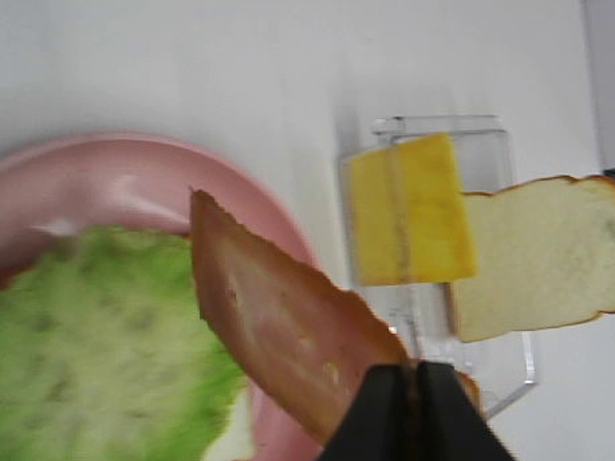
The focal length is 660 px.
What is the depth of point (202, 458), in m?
0.293
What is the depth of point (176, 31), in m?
0.323
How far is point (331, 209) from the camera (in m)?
0.397
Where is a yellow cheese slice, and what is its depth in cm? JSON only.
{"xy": [409, 216], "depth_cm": 36.9}
